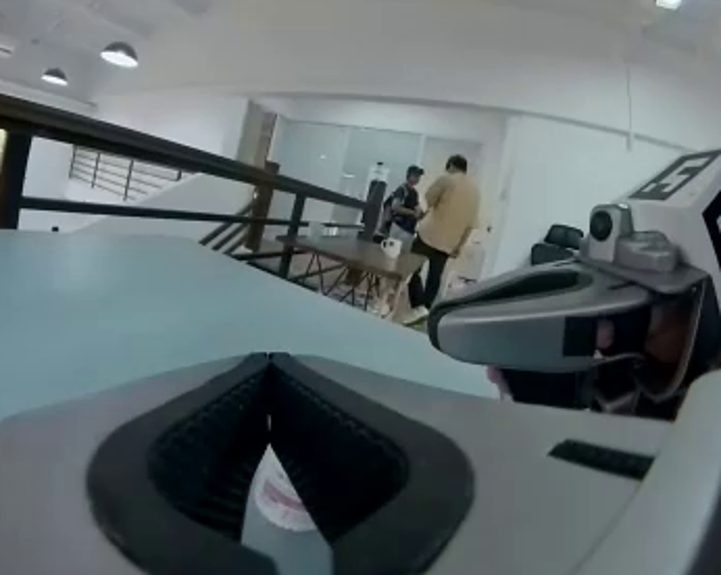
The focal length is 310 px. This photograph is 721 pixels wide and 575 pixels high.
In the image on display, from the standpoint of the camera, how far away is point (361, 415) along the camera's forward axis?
0.08 metres

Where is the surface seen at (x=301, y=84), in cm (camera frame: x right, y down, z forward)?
(-60.0, -239.4, 317.6)

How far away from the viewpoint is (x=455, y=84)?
2786 mm

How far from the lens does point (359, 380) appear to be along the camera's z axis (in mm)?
102

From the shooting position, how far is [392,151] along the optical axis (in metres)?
4.57

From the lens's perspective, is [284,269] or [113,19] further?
[113,19]

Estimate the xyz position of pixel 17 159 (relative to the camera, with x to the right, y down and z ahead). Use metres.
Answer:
(-0.722, -0.231, 0.373)

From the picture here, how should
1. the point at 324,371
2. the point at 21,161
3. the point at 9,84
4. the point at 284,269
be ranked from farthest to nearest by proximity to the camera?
1. the point at 9,84
2. the point at 284,269
3. the point at 21,161
4. the point at 324,371

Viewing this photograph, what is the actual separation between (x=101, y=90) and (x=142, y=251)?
683.1cm

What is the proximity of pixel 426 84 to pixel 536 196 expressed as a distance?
1.55m

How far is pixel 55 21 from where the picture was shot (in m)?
2.23

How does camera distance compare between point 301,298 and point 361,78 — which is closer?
point 301,298

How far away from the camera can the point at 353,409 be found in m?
0.09

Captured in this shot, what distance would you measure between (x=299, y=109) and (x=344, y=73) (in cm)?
164.8

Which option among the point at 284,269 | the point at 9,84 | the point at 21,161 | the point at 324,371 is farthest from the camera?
the point at 9,84

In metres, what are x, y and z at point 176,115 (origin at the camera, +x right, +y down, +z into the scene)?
(-2.831, -2.648, 3.826)

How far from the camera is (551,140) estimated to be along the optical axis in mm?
2795

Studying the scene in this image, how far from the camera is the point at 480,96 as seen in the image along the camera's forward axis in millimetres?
2761

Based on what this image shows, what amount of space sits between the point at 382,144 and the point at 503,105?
86.40 inches

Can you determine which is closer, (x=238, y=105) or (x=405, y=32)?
(x=405, y=32)

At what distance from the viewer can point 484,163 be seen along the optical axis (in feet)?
13.93

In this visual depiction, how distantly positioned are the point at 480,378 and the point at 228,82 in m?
4.53

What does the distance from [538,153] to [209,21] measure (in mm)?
4771
